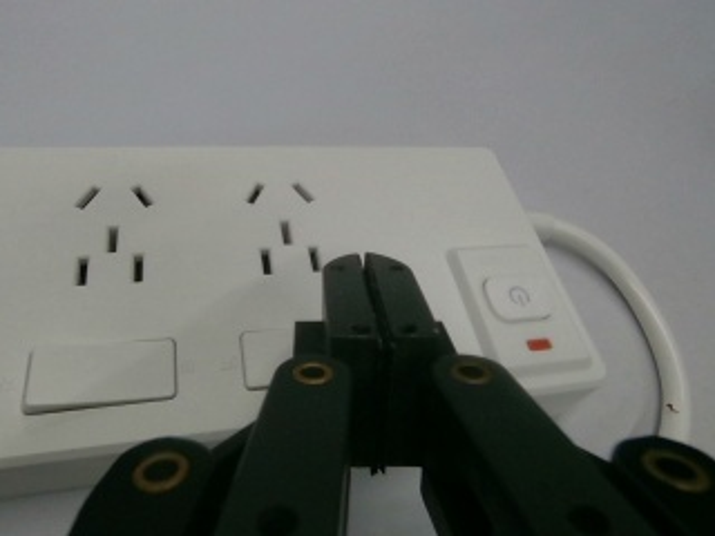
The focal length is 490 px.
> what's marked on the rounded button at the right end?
a power symbol
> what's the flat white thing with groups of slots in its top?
a power strip
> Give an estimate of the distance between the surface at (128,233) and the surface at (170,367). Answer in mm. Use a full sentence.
As the crow flies, the surface at (128,233) to the surface at (170,367) is 38 millimetres.
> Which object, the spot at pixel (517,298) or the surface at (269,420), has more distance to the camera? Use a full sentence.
Of the two, the spot at pixel (517,298) and the surface at (269,420), the farther is the spot at pixel (517,298).
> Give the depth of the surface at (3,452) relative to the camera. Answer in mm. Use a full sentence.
Looking through the camera, the surface at (3,452) is about 84 millimetres away.
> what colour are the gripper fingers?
black
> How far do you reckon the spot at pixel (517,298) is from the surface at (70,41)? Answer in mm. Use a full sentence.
The segment joining the spot at pixel (517,298) and the surface at (70,41) has a length of 199 millimetres.
